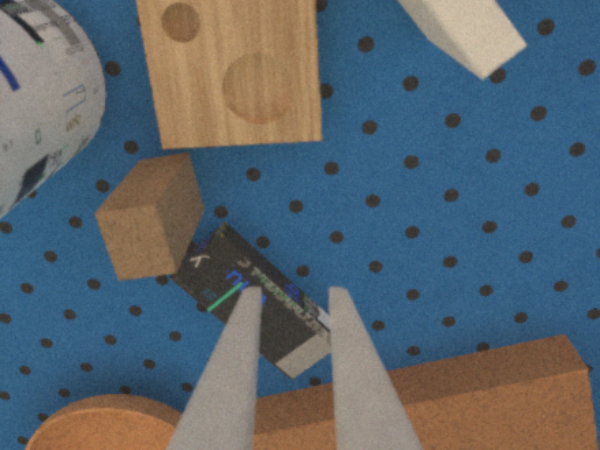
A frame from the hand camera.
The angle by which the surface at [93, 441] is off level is 0°.
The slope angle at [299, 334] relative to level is 0°.
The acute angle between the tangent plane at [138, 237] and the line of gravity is 90°.
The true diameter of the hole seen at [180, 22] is 0.6 inches.
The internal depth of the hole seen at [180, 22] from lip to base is 0.3 inches.
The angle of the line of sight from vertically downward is 28°.
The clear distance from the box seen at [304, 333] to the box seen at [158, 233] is 0.4 inches.
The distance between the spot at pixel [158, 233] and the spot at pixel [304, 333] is 3.8 inches.
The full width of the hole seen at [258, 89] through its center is 1.1 inches.
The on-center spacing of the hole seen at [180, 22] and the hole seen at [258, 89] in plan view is 1.4 inches.
